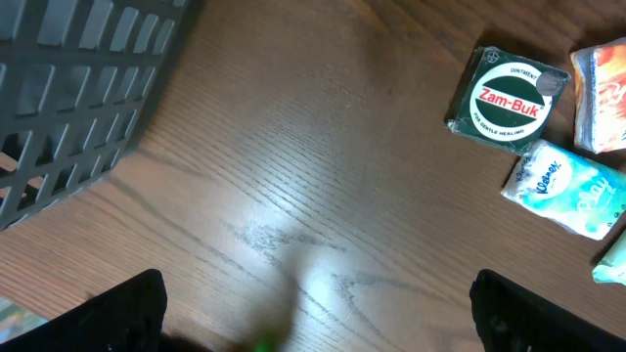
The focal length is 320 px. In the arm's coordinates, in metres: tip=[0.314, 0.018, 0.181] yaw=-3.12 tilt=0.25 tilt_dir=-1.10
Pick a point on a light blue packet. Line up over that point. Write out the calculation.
Light blue packet: at (565, 187)
Going straight down, the gripper lands at: (337, 164)
Gap right in the image ≈ 0.170 m
Gap up in the image ≈ -0.005 m
Image right, in the arm's axes = (cos(yaw), sin(yaw)) = (cos(-3.12), sin(-3.12)) = (-1.000, -0.022)
Image up, in the arm's axes = (-sin(yaw), cos(yaw)) = (0.022, -1.000)
Move = gap right × image right + gap up × image up = 0.170 × (-1.000, -0.022) + (-0.005) × (0.022, -1.000) = (-0.170, 0.001) m
New position = tip + move = (0.314, 0.018) + (-0.170, 0.001) = (0.144, 0.019) m
Distance to move = √((-0.170)² + 0.001²) = 0.170 m
Lined up before moving (within 0.02 m)? 0.170 ≥ 0.02, so no
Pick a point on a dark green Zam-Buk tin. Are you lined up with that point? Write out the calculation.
Dark green Zam-Buk tin: at (503, 109)
Going straight down, the gripper lands at: (337, 164)
Gap right in the image ≈ 0.120 m
Gap up in the image ≈ 0.050 m
Image right, in the arm's axes = (cos(yaw), sin(yaw)) = (cos(-3.12), sin(-3.12)) = (-1.000, -0.022)
Image up, in the arm's axes = (-sin(yaw), cos(yaw)) = (0.022, -1.000)
Move = gap right × image right + gap up × image up = 0.120 × (-1.000, -0.022) + 0.050 × (0.022, -1.000) = (-0.119, -0.053) m
New position = tip + move = (0.314, 0.018) + (-0.119, -0.053) = (0.195, -0.035) m
Distance to move = √((-0.119)² + (-0.053)²) = 0.130 m
Lined up (within 0.02 m)? 0.130 ≥ 0.02, so no
